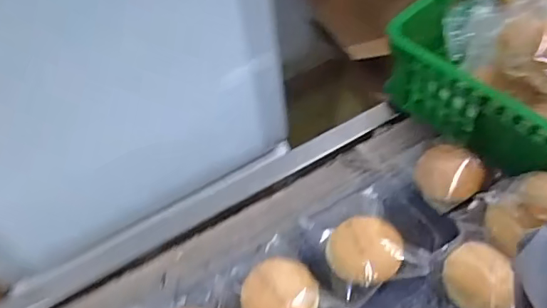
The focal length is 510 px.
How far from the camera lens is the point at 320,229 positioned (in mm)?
747

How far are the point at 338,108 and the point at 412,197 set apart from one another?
35.15 inches

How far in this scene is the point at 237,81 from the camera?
1000 millimetres

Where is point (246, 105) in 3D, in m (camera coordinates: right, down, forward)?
(-0.054, -0.097, 1.031)

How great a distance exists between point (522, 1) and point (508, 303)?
0.450m

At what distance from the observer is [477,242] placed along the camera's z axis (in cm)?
67.0

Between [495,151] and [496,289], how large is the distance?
236mm

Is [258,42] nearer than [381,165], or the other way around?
[381,165]

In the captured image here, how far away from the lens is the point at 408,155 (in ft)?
2.610

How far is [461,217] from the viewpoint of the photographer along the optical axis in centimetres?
70.0

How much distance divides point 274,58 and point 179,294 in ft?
1.494

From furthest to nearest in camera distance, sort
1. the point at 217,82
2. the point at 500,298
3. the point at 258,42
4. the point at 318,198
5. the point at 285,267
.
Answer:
the point at 217,82 > the point at 258,42 > the point at 318,198 > the point at 285,267 > the point at 500,298

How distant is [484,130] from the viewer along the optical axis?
0.763 meters

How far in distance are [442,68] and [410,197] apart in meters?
0.194

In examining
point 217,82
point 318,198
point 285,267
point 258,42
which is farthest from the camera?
point 217,82

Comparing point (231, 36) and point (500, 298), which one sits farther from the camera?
point (231, 36)

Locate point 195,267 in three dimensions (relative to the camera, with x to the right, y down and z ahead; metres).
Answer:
(-0.114, 0.166, 0.747)

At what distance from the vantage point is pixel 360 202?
767 mm

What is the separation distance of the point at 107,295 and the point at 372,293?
1.214ft

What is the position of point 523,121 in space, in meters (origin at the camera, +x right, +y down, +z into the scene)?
(0.334, -0.043, 0.682)

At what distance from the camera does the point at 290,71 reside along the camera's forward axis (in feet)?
5.076

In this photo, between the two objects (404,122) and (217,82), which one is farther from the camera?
(217,82)

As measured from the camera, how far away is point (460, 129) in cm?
78.0
